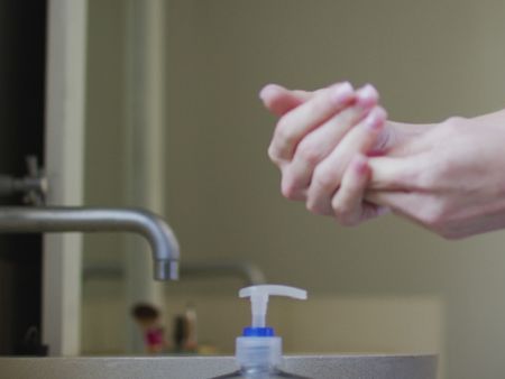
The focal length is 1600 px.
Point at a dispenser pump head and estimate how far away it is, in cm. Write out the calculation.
Position in the image: (262, 305)
Opposite edges: (245, 334), (284, 286)
Size in pixels = sqrt((284 - 245)^2 + (334 - 286)^2) = 62 px
Real size ≈ 4.8 cm
Depth = focal length * real size / size in pixels = 1600 * 4.8 / 62 = 123.9 cm
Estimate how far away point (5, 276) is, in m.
1.756
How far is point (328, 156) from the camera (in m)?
1.142
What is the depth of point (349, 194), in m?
1.115
